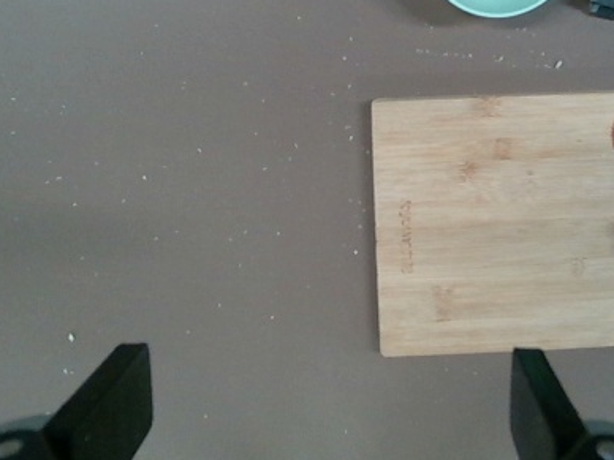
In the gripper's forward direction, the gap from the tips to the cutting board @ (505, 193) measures 361 millimeters.
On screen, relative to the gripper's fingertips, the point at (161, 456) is lower.
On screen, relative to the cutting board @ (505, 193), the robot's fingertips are lower.
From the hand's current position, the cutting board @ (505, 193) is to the right.
